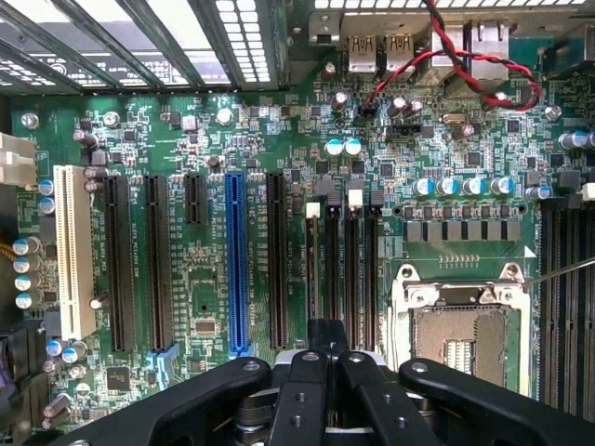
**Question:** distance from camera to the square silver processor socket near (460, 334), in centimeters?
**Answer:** The camera is 19.3 centimeters from the square silver processor socket near (460, 334).

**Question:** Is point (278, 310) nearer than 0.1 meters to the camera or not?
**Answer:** No

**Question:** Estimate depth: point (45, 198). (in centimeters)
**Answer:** About 18.3 centimeters.

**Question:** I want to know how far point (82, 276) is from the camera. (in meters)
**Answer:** I'd say 0.180 meters.

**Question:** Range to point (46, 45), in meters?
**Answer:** It's roughly 0.134 meters from the lens.

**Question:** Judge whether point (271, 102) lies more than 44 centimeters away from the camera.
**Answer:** No

